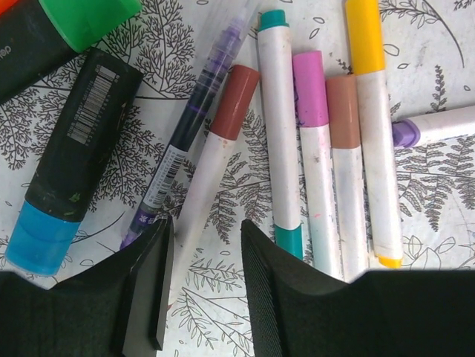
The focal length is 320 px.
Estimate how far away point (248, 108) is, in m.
0.143
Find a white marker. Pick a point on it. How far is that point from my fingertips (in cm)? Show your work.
Where the fingertips would meet: pixel (205, 222), depth ≈ 14.9 cm
White marker: pixel (274, 35), depth ≈ 12.6 cm
Forward = object depth - fingertip depth = 12.6 - 14.9 = -2.3 cm
Right of the fingertips ≈ 2.8 cm
Down from the fingertips ≈ -7.7 cm
Total distance = sqrt(forward^2 + right^2 + down^2) = sqrt((-2.3)^2 + 2.8^2 + (-7.7)^2) = 8.5 cm
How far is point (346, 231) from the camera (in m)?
0.147
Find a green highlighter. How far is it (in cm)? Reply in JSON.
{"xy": [45, 30], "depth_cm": 12.1}
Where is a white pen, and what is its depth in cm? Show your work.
Location: (341, 85)
Edge pixels: (335, 179), (362, 177)
Apparent size = sqrt((362 - 335)^2 + (179 - 177)^2) = 27 px
Actual size ≈ 1.2 cm
Depth = focal length * actual size / apparent size = 320 * 1.2 / 27 = 14.2 cm
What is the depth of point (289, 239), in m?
0.149
